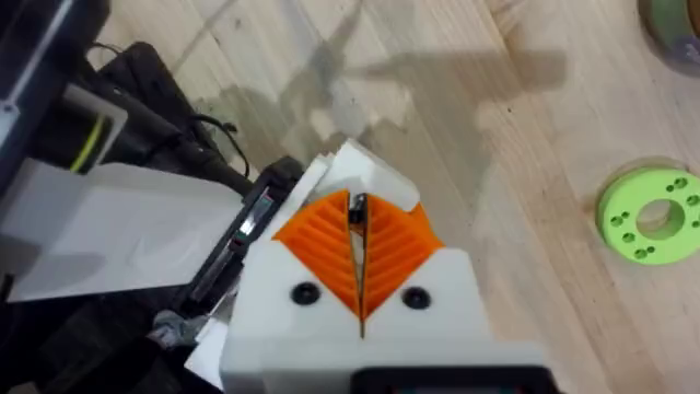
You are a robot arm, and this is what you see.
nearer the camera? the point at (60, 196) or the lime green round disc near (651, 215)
The point at (60, 196) is nearer the lens.
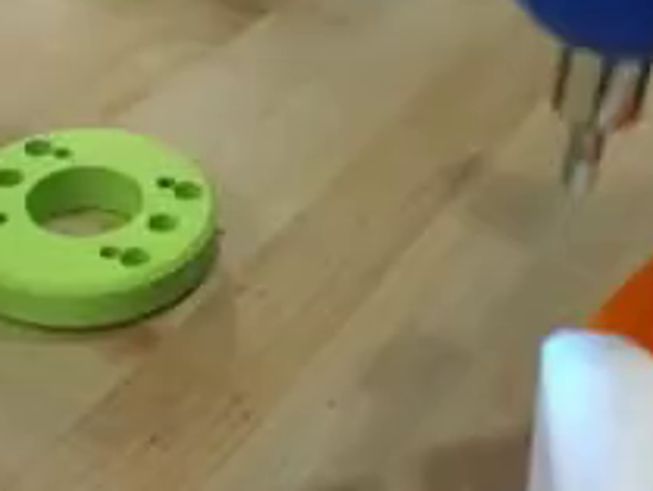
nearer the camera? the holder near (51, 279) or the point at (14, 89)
The holder near (51, 279) is nearer the lens.
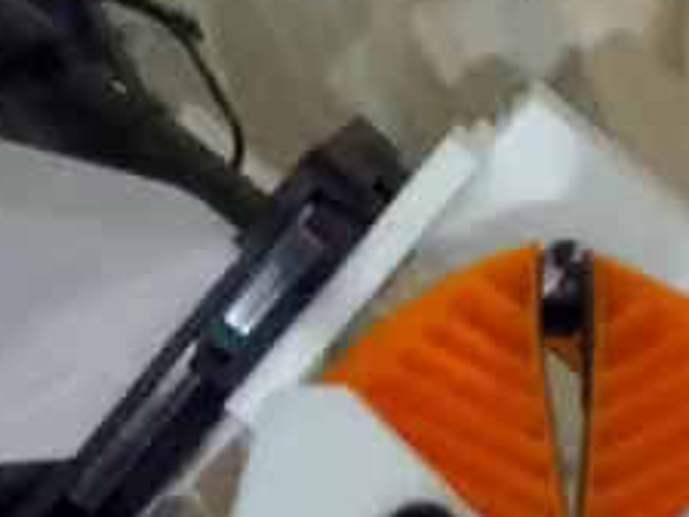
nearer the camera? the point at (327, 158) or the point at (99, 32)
The point at (327, 158) is nearer the lens.
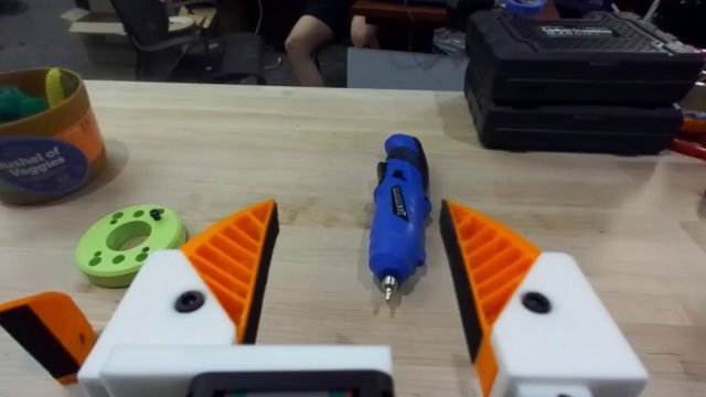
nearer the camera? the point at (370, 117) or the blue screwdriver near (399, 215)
The blue screwdriver near (399, 215) is nearer the lens.
